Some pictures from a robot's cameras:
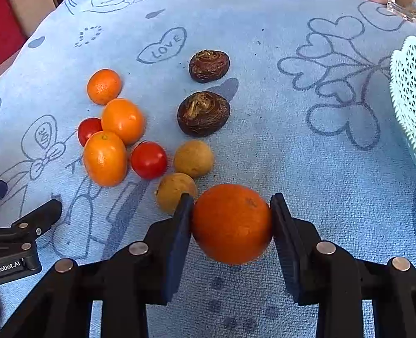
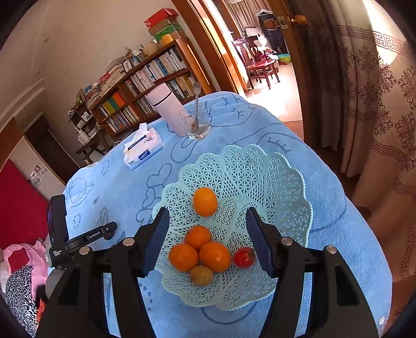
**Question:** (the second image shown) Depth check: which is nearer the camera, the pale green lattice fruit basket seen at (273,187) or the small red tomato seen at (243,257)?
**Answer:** the small red tomato

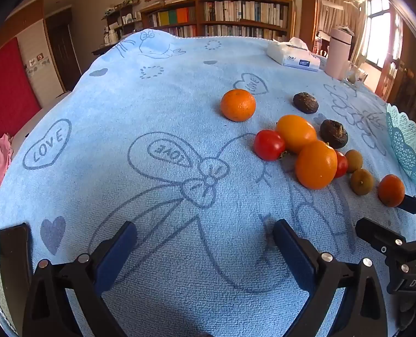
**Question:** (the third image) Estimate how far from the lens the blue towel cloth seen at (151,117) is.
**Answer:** roughly 7.5 inches

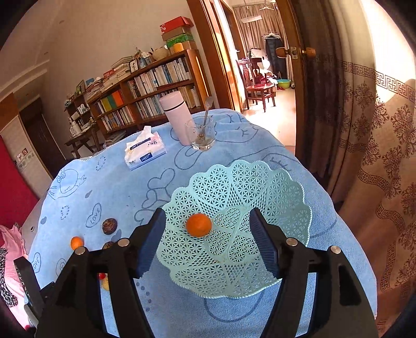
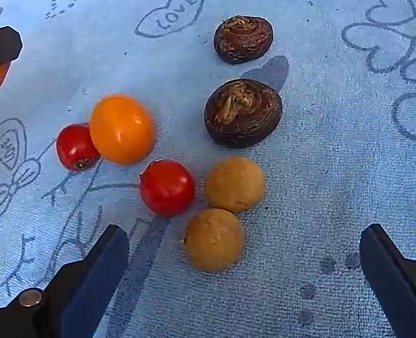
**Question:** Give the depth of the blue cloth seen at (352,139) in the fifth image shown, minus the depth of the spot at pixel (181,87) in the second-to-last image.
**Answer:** -42.9 inches

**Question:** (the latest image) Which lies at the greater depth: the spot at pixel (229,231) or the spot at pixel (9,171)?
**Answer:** the spot at pixel (9,171)

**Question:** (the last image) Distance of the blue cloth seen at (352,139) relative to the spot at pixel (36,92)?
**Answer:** roughly 10.3 inches

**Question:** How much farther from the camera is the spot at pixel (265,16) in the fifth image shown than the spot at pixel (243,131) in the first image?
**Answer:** 1.5 inches

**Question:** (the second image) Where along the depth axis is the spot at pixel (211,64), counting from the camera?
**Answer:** roughly 46.3 inches

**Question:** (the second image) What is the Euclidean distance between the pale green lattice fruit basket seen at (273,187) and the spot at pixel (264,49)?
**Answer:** roughly 130.1 inches

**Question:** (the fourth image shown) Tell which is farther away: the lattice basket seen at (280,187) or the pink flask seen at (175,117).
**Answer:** the pink flask

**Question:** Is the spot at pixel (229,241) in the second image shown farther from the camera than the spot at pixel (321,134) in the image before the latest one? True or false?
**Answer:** false

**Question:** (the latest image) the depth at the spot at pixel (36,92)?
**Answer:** roughly 10.6 inches

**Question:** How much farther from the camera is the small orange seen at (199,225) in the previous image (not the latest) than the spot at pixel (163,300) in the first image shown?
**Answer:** 6.2 inches

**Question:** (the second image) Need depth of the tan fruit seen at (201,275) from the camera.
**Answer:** roughly 5.9 inches

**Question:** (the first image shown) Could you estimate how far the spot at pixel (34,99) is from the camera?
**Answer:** roughly 11.6 inches

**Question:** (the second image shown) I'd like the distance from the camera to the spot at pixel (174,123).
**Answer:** roughly 16.6 inches

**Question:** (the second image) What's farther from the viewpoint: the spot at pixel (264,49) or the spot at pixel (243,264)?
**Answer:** the spot at pixel (264,49)

